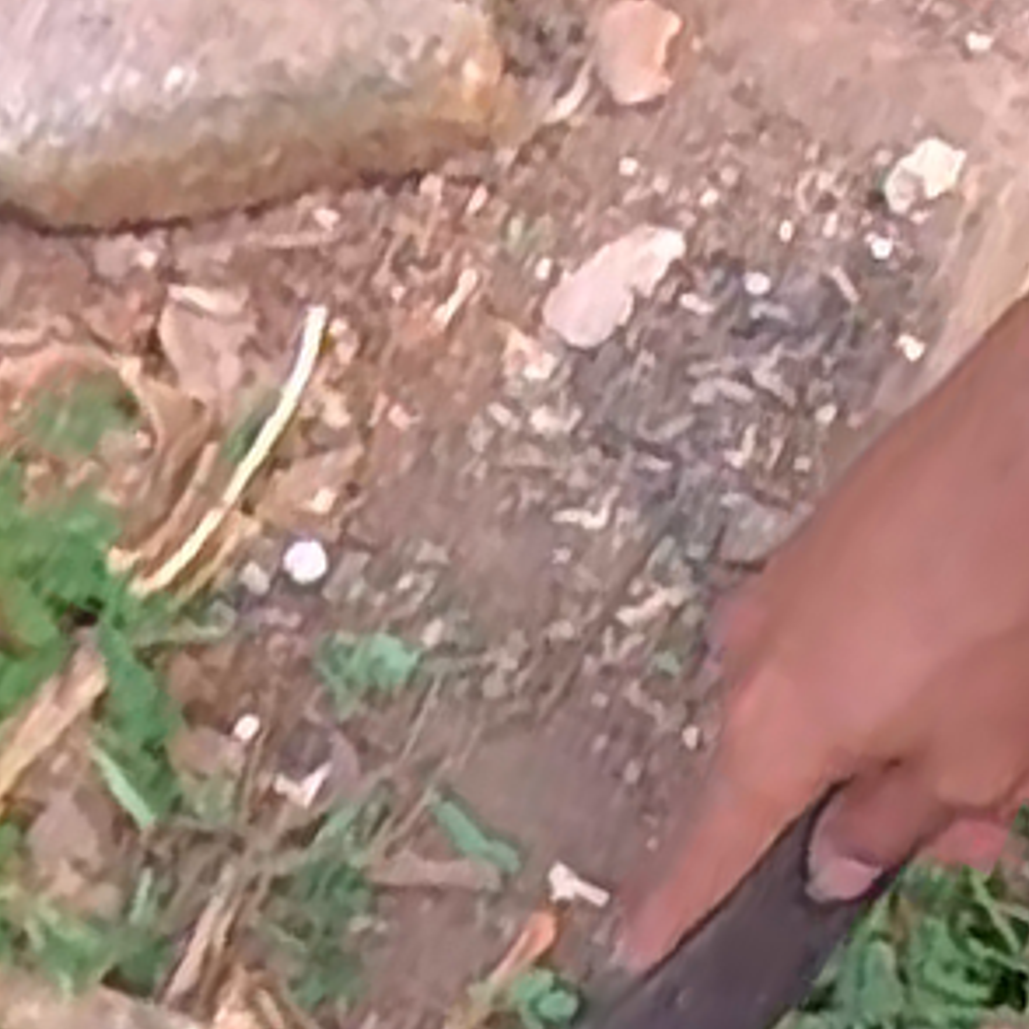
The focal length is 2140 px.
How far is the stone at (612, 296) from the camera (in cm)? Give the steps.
Edge pixels: (664, 226), (562, 345)
True size: about 4.8 cm
Apparent size = sqrt((664 - 562)^2 + (345 - 226)^2) = 157 px
Distance from the camera = focal length * true size / apparent size = 2140 * 4.8 / 157 = 65.4 cm
